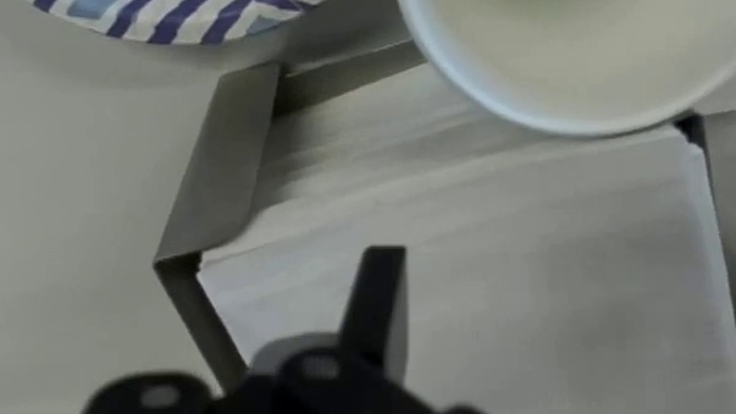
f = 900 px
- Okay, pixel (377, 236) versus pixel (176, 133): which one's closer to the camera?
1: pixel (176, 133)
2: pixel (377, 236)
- 2
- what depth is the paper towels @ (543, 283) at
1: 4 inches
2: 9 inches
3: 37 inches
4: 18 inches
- 2
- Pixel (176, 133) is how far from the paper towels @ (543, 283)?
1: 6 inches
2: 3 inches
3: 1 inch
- 1
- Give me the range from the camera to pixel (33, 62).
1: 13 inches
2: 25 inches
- 1
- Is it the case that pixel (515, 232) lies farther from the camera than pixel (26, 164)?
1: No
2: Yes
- 1
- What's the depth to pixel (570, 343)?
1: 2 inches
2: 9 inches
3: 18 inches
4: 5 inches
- 2
